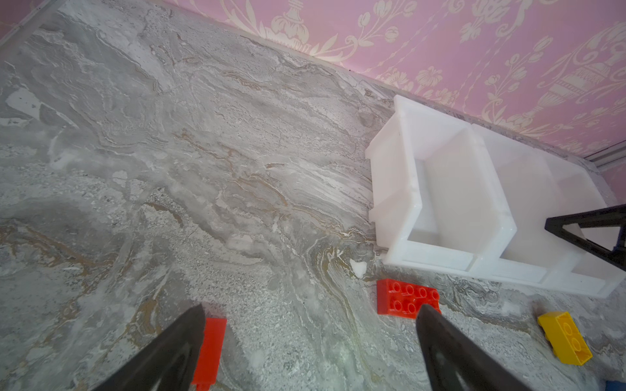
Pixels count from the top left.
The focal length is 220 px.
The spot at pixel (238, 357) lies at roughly 7.0 inches from the camera.
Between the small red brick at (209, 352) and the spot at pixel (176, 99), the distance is 9.7 inches.
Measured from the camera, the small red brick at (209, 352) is 6.4 inches away.
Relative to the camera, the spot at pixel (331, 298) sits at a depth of 8.7 inches.
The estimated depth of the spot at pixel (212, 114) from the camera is 10.5 inches.
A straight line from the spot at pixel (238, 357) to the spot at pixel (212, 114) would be 9.4 inches long.
